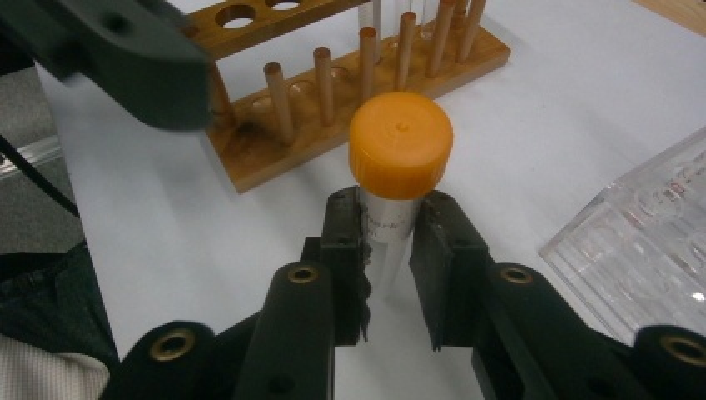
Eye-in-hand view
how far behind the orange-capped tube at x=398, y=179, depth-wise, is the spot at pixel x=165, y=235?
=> roughly 168 mm
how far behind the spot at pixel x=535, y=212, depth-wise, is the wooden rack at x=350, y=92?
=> roughly 38 mm
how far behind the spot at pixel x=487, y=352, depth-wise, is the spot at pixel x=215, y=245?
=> roughly 149 mm
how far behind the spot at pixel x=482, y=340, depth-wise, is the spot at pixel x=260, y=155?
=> roughly 163 mm
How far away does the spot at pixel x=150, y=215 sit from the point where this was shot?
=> roughly 233 mm
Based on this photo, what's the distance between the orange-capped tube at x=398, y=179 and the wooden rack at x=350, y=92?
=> roughly 222 mm
